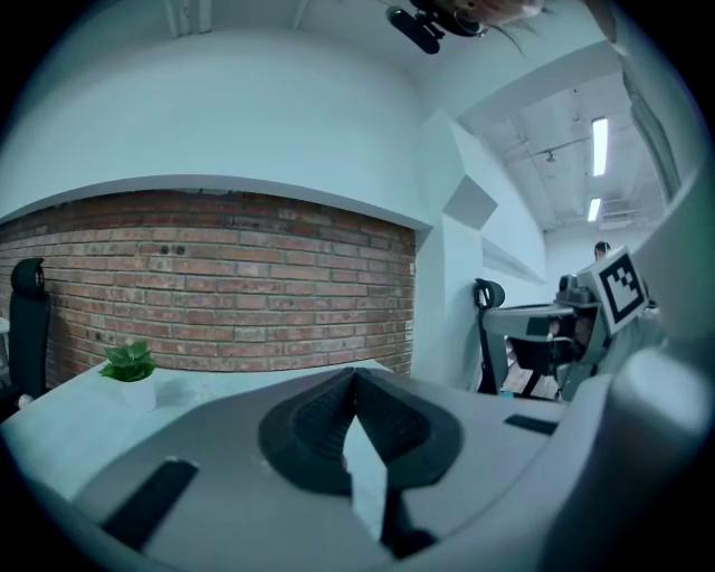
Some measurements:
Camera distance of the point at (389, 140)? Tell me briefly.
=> The depth of the point at (389, 140) is 67.7 cm.
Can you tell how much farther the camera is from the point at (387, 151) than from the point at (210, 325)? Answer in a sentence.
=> Along the optical axis, the point at (387, 151) is offset behind the point at (210, 325) by 19.6 cm.
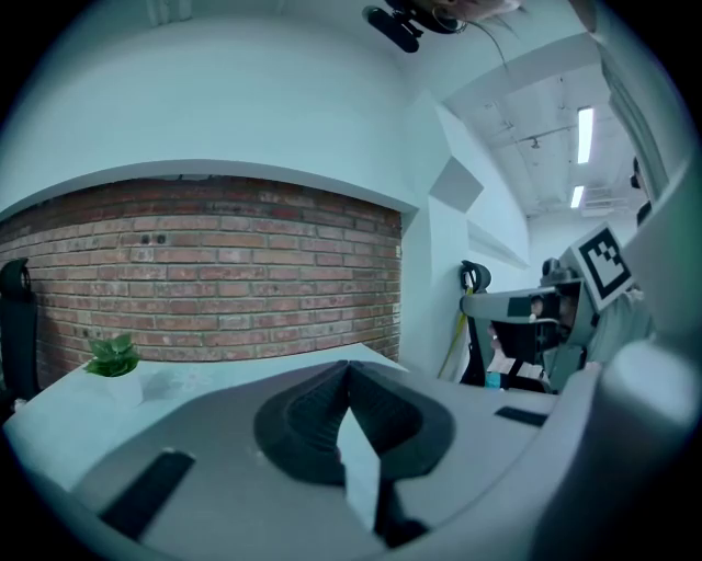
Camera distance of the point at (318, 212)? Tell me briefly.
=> The depth of the point at (318, 212) is 64.3 cm.
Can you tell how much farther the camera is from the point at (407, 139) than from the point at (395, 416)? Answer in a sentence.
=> Along the optical axis, the point at (407, 139) is offset behind the point at (395, 416) by 66.3 cm.
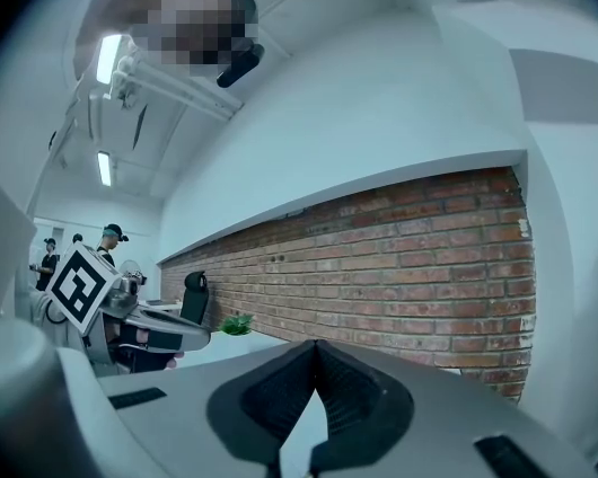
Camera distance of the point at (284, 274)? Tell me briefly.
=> The depth of the point at (284, 274) is 87.0 cm.
